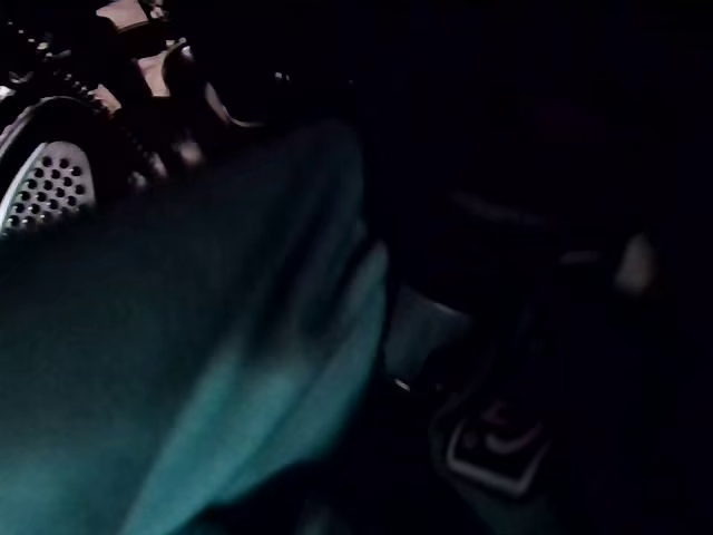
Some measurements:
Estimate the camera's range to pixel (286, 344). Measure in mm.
roughly 60 mm
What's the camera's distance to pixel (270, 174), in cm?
roughly 6.2 cm
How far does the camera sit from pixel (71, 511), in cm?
roughly 4.2 cm
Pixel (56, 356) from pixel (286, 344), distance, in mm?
roughly 31 mm
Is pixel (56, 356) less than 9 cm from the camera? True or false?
true
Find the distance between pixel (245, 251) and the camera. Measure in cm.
roughly 5.7 cm
